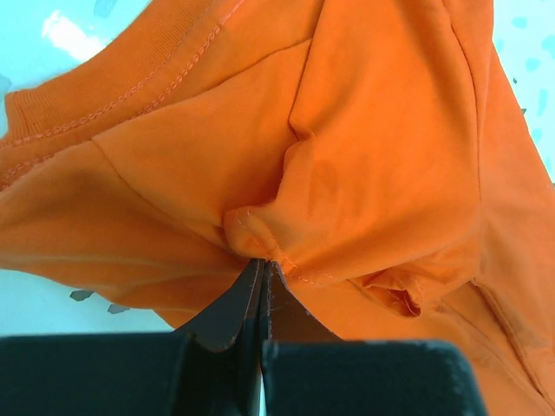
Q1. Depth estimate for the spot at (x=420, y=276), please. I need it in cm. A rough figure will do. Don't use digits.
A1. twenty centimetres

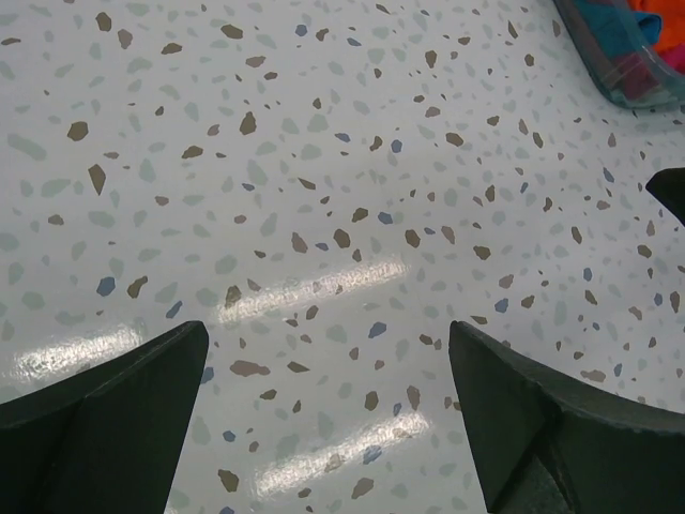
Q2. Depth estimate for the spot at (x=339, y=447), please. I need it in cm. A rough figure will do. Don't use digits.
A2. thirty-four centimetres

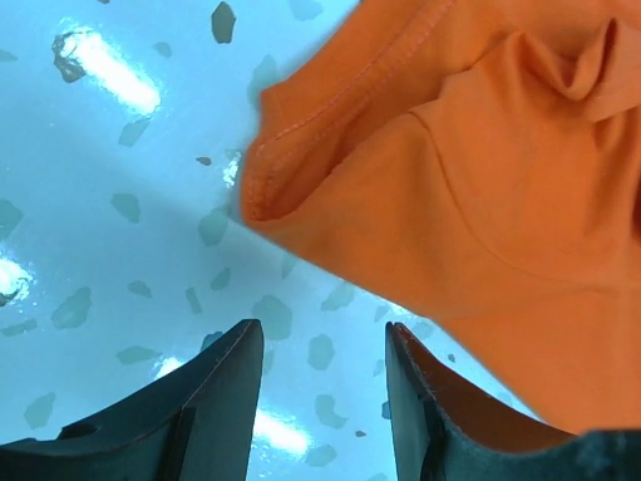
Q3. Depth estimate for the spot at (x=339, y=55), please. I need it in cm. A rough figure will do. Don't use digits.
A3. eighteen centimetres

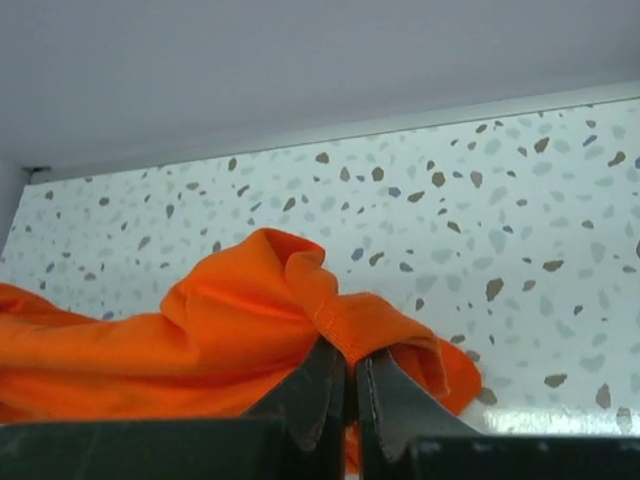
Q4. Depth estimate for the spot at (x=315, y=353), please. I need it in cm. A rough figure will do. Don't use digits.
A4. eleven centimetres

